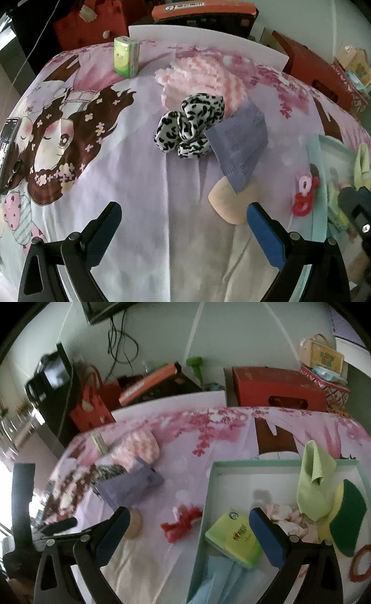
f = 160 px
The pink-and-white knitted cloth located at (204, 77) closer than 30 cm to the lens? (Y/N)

Y

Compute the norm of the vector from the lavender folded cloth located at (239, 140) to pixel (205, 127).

~3.1 cm

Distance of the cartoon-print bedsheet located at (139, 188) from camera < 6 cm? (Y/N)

N

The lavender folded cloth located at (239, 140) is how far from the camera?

~12.3 cm

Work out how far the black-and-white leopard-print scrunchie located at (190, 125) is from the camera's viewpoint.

~12.5 cm

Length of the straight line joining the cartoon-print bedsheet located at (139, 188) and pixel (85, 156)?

~7.7 cm

